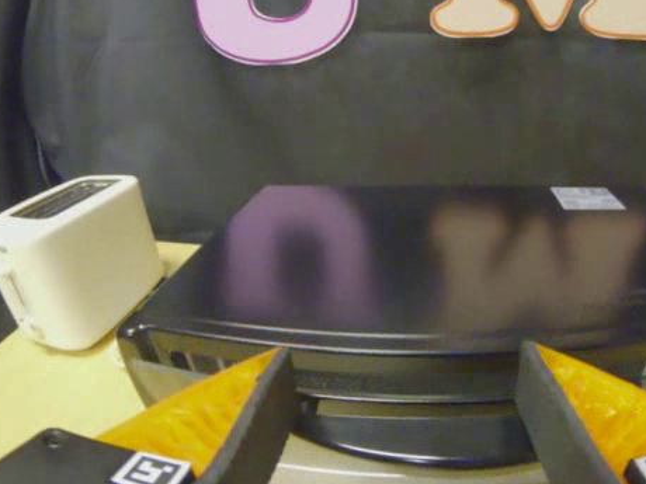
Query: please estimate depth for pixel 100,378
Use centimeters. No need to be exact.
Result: ~39 cm.
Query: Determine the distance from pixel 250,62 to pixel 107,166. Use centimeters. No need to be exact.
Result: ~34 cm.
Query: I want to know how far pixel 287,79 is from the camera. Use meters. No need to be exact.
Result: ~0.58 m.
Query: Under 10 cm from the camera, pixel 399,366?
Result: No.
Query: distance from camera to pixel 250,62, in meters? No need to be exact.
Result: ~0.58 m.
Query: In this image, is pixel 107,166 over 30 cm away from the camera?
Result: Yes.
